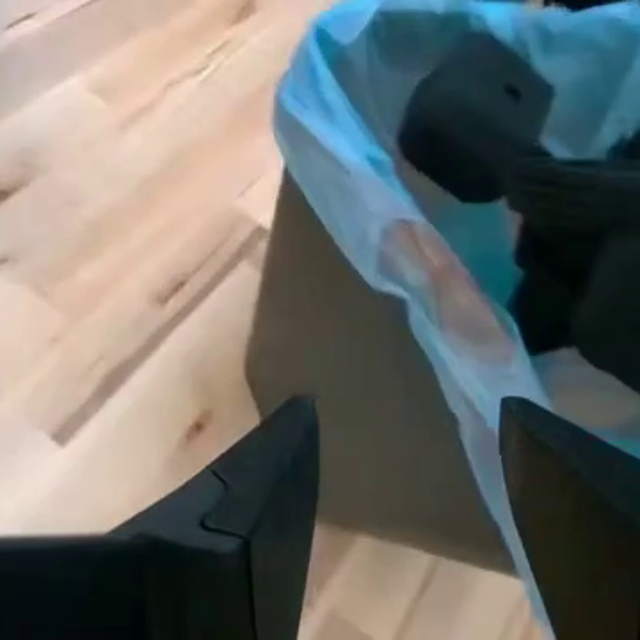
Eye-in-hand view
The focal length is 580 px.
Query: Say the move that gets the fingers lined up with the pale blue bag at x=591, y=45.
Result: Right by 8.1 cm, then up by 8.3 cm.
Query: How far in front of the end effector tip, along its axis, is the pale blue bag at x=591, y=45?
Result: About 15.9 cm.
